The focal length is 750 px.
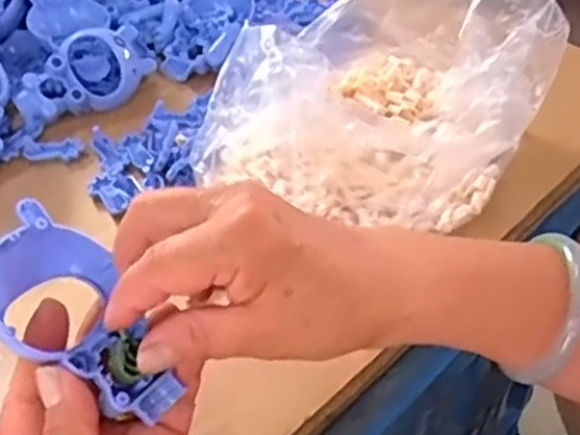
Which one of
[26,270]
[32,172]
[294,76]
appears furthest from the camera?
[32,172]

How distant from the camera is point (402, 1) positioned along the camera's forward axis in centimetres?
51.0

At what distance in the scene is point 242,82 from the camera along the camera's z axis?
0.491 m

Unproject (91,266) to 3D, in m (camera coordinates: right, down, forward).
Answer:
(-0.087, 0.022, 0.330)

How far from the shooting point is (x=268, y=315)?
284 mm

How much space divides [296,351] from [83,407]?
0.083m

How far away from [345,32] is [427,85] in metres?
0.077

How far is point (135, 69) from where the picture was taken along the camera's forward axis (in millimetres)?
557

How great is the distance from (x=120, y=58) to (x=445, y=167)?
9.97 inches

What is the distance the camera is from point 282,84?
442mm

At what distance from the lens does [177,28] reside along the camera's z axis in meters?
0.601

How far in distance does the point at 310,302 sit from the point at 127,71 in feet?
1.080

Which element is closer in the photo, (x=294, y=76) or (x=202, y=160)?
(x=294, y=76)

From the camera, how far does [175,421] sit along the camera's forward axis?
32.1 cm

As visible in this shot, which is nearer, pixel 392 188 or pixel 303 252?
pixel 303 252

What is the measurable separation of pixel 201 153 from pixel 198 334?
0.680 ft

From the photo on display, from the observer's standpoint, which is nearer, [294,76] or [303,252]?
[303,252]

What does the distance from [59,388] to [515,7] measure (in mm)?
356

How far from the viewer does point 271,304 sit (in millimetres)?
283

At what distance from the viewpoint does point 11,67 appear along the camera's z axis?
60.6 centimetres

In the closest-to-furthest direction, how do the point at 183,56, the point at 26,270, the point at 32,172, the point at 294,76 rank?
1. the point at 26,270
2. the point at 294,76
3. the point at 32,172
4. the point at 183,56

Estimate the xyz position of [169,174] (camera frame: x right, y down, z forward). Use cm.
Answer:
(-8.0, -2.8, 49.9)

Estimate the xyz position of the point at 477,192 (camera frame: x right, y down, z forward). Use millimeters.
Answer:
(115, -16, 462)
